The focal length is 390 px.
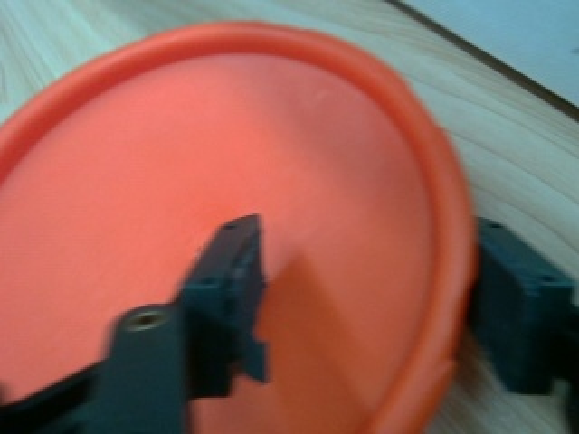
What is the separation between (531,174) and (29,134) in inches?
6.26

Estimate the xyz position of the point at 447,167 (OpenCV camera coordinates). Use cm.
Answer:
(3.7, -1.1, 8.8)

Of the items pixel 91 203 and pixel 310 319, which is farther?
pixel 91 203

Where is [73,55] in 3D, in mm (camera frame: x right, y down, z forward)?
(-96, -72, 184)

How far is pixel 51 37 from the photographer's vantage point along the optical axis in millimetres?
194

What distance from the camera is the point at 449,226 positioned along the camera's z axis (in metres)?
0.081

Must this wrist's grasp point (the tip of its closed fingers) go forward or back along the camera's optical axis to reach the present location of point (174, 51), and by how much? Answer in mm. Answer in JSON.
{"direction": "forward", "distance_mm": 26}

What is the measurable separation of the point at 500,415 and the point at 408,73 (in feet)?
0.379

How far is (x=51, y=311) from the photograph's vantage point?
10.2 cm

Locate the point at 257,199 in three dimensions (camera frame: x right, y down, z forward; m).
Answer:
(-0.008, -0.005, 0.104)

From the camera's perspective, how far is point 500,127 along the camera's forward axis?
12.6 cm

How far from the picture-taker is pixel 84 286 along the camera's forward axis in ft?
0.339

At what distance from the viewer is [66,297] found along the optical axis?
103 millimetres

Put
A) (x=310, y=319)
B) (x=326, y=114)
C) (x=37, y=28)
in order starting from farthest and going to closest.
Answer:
(x=37, y=28) → (x=326, y=114) → (x=310, y=319)

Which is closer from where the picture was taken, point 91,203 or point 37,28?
point 91,203

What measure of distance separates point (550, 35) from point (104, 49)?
177 millimetres

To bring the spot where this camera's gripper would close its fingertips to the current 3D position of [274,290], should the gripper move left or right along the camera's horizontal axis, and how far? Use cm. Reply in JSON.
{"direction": "left", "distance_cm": 2.3}

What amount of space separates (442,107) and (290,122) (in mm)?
58

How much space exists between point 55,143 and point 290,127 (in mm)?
77

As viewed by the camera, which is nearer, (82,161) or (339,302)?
(339,302)

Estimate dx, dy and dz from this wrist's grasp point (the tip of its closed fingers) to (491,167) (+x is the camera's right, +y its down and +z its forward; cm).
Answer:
(4.5, -2.2, 0.8)

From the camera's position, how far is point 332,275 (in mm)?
91

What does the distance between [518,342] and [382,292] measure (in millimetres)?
29

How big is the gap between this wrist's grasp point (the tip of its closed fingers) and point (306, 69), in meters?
0.055

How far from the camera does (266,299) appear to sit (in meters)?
0.092

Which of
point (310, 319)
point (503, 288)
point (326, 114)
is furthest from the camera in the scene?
point (326, 114)

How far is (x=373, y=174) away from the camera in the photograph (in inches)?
3.86
